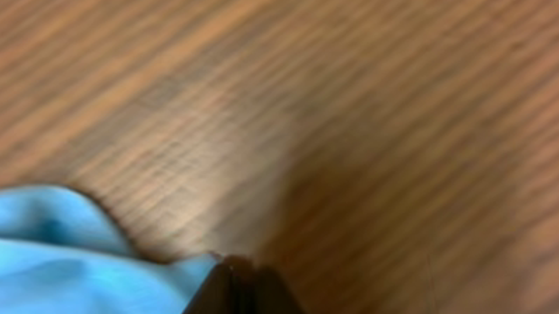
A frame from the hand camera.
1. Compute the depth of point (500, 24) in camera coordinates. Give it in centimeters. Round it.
It's 11cm away.
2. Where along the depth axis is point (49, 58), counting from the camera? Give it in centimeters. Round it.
11cm.
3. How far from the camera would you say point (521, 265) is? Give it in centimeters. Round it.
Close to 10cm.
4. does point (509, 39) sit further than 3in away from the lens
Yes
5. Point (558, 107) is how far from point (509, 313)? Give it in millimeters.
46mm or so.
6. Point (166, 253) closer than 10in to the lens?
Yes
